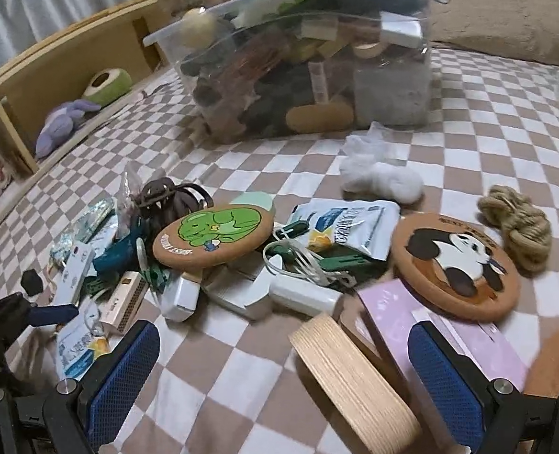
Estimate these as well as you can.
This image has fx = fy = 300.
1. Does point 95,103 lie farther from the camera than point 368,292? Yes or no?
yes
2. Does point 408,89 lie farther from the camera than point 262,394? Yes or no?
yes
3. Does point 526,237 lie farther from the camera than point 319,118? Yes or no?
no
4. How far apart are point 319,118 and point 95,103 in real space, point to point? [centimeters] Round it.
72 cm
5. Could you check if point 360,413 is closer to the camera than 20 cm? Yes or no?
yes
